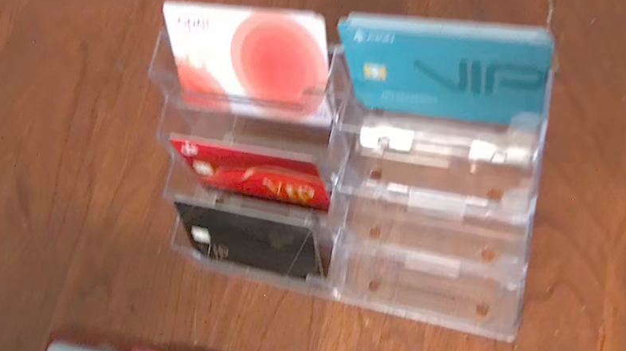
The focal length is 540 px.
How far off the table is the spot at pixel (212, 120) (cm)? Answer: 7.0 cm
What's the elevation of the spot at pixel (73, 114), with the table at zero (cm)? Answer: 0.0 cm
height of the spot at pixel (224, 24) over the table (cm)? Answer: 10.9 cm
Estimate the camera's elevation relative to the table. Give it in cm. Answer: 32.0 cm
